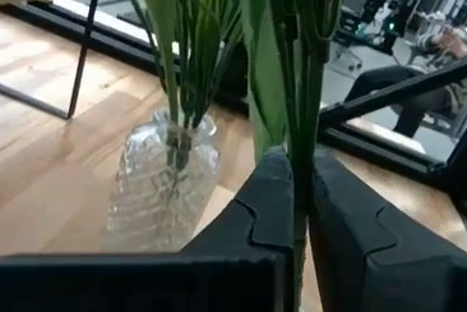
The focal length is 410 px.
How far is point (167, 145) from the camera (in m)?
0.222
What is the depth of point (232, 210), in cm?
7.2
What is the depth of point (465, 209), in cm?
56.4
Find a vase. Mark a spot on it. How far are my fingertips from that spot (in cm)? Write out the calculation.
Where the fingertips would meet: pixel (303, 171), depth ≈ 11.0 cm
Vase: pixel (167, 171), depth ≈ 22.0 cm
Ahead = object depth − fingertip depth = 22.0 − 11.0 = 11.0 cm
Right of the fingertips ≈ -6.2 cm
Down from the fingertips ≈ 2.0 cm
Distance = √(ahead² + right² + down²) = √(11.0² + (-6.2)² + 2.0²) = 12.8 cm
